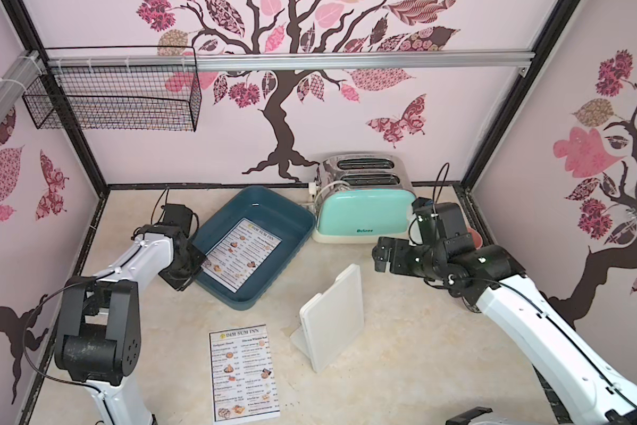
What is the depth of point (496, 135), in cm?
110.5
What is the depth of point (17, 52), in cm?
87.4
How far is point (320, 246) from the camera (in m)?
1.086
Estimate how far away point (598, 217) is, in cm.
79.3
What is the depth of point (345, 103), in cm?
107.1
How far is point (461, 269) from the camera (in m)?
0.541
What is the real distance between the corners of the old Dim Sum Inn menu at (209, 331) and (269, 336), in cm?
14.3
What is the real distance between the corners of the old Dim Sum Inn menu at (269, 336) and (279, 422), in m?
0.181
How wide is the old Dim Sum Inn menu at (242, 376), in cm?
14.1
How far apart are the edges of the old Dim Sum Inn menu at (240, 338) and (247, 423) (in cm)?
18.0
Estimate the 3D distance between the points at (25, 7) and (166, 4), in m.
0.305
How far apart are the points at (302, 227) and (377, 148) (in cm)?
34.6
